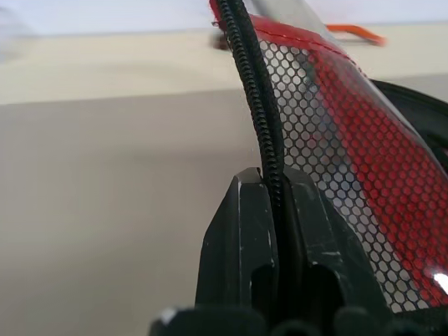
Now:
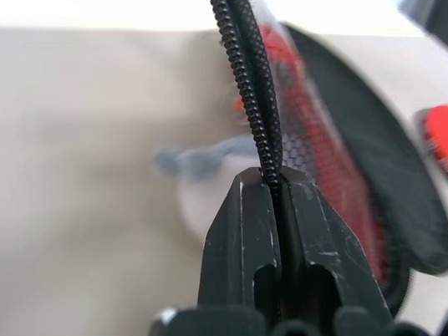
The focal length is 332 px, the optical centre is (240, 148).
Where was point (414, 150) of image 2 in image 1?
out of view
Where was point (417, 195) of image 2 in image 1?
out of view
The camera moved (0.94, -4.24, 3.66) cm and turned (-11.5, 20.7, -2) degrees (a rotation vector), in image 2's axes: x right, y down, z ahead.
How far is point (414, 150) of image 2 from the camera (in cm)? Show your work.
Match in image 1: out of view, so can't triangulate
Depth by eye ≈ 31.4 cm
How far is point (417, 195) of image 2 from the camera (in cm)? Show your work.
Match in image 1: out of view, so can't triangulate
Depth by eye ≈ 26.8 cm
